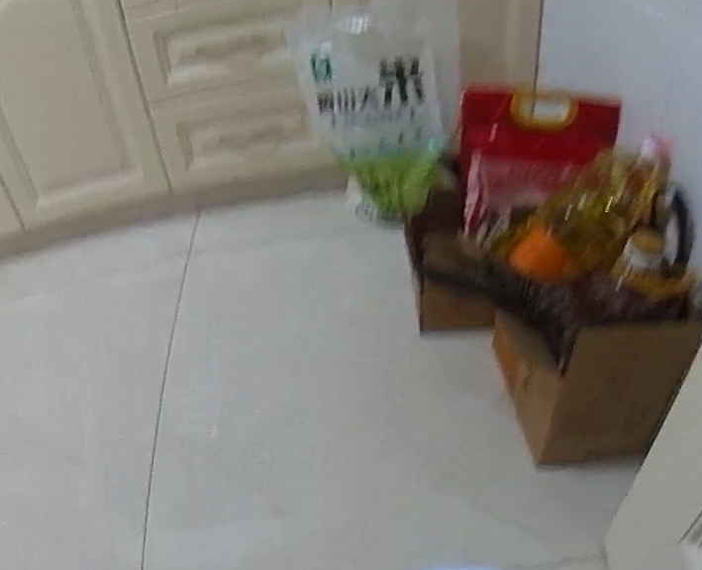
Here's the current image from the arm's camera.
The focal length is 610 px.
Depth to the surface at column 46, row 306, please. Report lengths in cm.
131.4 cm

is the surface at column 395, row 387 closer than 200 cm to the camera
Yes

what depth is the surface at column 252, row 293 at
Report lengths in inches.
48.7 in

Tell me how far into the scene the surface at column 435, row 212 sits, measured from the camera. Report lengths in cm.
109.0 cm

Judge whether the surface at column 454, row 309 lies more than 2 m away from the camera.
No

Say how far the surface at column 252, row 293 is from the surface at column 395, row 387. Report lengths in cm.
37.3 cm

